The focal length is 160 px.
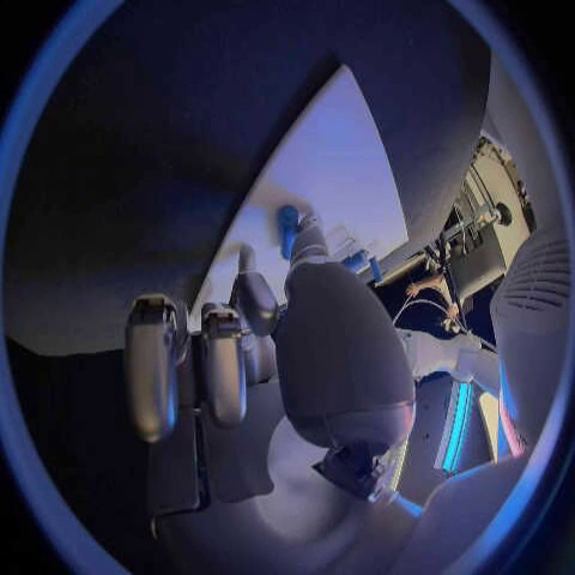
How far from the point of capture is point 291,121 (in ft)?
0.208

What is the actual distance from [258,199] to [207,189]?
0.103ft

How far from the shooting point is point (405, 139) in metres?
0.081

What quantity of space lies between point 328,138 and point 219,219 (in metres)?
0.080

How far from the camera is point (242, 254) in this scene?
0.441 ft

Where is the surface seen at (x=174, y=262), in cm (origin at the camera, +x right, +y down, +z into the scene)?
(-9.2, -1.6, 11.8)

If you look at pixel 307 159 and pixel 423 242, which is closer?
pixel 307 159

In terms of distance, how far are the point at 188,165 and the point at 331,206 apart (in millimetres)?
108

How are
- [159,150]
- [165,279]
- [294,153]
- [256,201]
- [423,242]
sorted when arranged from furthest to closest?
[423,242] → [165,279] → [256,201] → [294,153] → [159,150]

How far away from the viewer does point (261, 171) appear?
8.1 centimetres

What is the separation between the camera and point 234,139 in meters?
0.063

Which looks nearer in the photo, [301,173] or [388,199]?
[301,173]

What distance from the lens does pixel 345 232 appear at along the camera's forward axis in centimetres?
15.9

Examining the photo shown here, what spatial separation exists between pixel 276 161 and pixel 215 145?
0.107 ft

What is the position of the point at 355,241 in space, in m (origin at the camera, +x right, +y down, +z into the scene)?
(0.081, -0.040, 0.168)

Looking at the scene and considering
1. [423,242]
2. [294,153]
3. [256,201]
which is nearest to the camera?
[294,153]

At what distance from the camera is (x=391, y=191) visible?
0.129 meters

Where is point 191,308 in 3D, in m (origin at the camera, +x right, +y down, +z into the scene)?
(-0.128, 0.025, 0.203)

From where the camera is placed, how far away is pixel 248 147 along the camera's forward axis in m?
0.069

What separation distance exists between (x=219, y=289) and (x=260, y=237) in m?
0.084

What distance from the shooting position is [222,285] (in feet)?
0.584

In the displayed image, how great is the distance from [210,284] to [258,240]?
72 millimetres

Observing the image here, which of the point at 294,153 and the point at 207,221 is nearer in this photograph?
the point at 294,153
